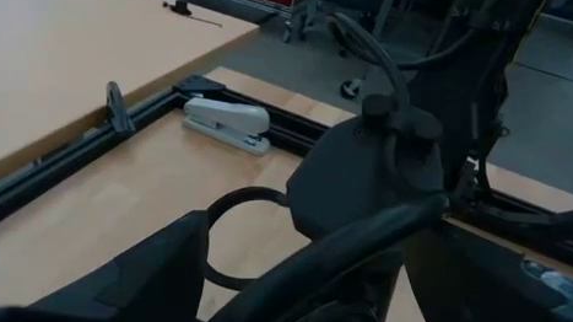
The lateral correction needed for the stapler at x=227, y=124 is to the left.
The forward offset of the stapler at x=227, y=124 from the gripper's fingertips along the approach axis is 39.4cm.
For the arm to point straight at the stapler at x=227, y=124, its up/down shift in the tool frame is 7.8cm down.
